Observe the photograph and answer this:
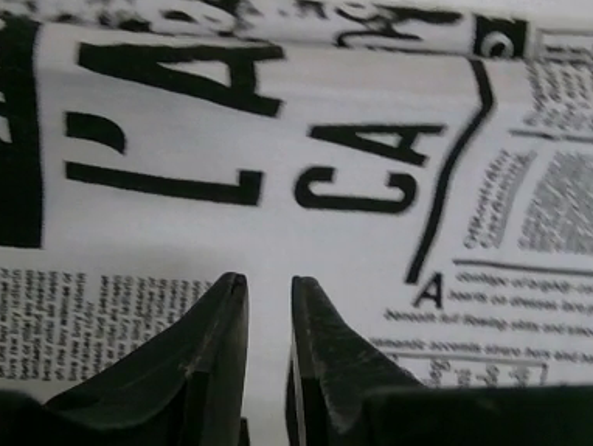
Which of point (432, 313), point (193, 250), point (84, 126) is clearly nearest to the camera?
point (84, 126)

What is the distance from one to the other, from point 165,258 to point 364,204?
0.212ft

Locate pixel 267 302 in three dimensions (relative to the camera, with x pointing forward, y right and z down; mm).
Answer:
(201, -10, 26)

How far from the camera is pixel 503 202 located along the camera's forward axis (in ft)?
0.66

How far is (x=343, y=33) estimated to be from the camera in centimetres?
18.2

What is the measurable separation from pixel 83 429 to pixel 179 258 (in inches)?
5.91

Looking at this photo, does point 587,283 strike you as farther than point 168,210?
Yes

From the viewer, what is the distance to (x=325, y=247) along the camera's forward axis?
7.75 inches

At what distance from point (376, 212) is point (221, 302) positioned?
8.6 cm

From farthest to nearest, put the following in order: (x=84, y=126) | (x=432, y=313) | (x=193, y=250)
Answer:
(x=432, y=313), (x=193, y=250), (x=84, y=126)

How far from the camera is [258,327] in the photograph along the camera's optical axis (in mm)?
203

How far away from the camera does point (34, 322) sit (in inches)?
7.53

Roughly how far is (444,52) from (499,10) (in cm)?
2.0

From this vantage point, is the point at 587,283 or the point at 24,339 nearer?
the point at 24,339

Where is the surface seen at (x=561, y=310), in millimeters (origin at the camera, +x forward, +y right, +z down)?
(222, 97, 32)

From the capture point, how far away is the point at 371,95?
0.18 m

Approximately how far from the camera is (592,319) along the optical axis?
0.23m

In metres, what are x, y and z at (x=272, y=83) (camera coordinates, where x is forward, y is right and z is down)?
(0.173, -0.007, -0.040)

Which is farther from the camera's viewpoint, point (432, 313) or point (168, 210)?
point (432, 313)

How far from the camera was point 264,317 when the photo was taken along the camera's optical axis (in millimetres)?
203

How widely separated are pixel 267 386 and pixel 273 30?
0.12 m

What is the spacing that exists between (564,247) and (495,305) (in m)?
0.03

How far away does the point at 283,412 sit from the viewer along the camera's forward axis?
0.21 m
